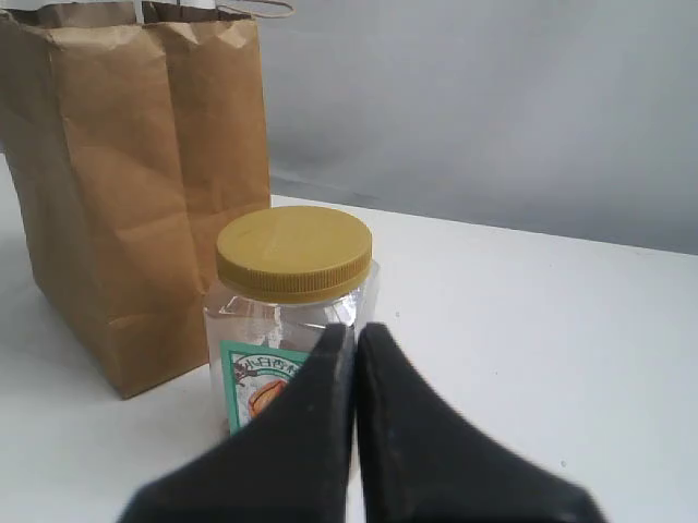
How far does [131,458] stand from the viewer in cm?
37.7

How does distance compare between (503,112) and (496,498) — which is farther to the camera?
(503,112)

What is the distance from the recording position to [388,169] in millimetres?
861

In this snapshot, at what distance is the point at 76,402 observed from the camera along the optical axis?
0.424 metres

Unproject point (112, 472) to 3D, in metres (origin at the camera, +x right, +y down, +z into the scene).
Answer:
(-0.159, 0.158, 0.367)

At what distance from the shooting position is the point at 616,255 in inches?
25.79

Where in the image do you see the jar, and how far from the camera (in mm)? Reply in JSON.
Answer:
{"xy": [292, 286], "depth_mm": 289}

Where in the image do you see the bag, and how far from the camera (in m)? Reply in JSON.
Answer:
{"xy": [135, 173], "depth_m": 0.366}

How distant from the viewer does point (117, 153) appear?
0.353 meters

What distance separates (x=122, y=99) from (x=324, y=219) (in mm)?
149

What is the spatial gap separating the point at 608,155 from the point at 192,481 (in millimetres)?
773

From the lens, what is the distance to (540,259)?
25.31 inches

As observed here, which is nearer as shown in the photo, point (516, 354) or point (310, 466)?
point (310, 466)

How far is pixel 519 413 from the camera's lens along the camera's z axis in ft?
1.376

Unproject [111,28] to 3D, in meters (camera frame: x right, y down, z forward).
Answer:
(-0.143, -0.128, 0.330)

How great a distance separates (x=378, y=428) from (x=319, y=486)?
2.2 centimetres

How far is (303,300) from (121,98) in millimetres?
178

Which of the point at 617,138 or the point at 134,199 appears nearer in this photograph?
the point at 134,199

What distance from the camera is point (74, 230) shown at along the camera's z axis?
380 mm
